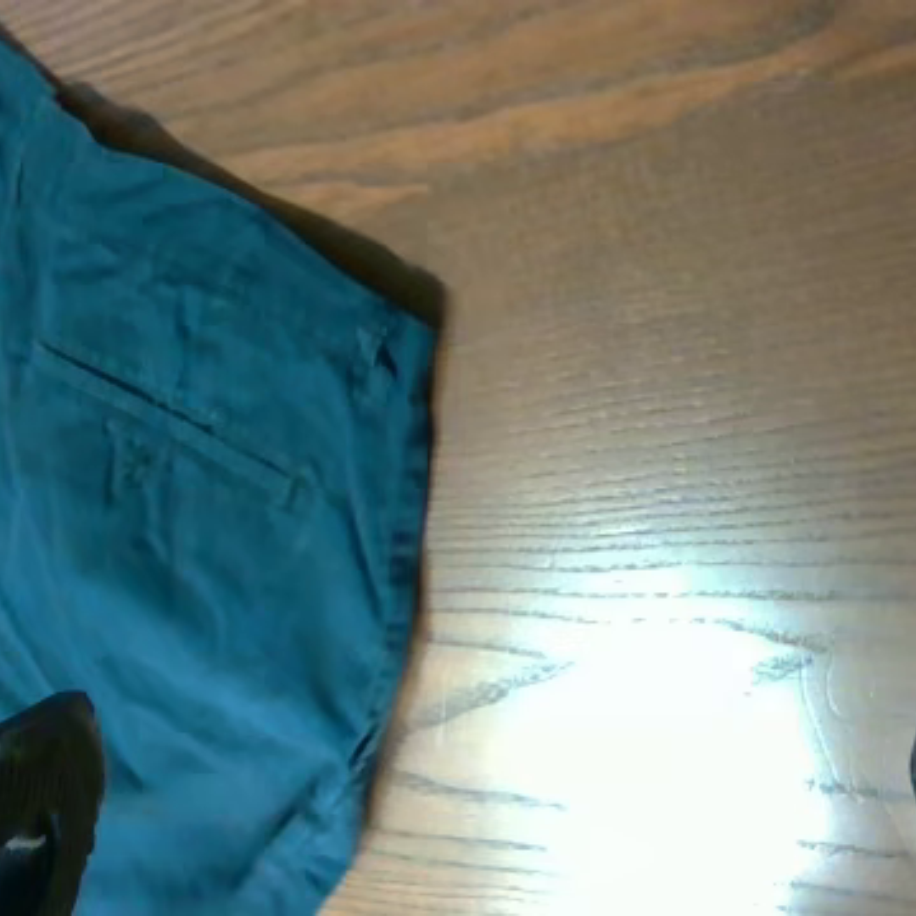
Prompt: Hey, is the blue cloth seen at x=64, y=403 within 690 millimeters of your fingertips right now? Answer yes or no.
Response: yes

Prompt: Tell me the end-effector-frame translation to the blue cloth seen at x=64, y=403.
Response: left by 198 millimeters, down by 61 millimeters, forward by 271 millimeters

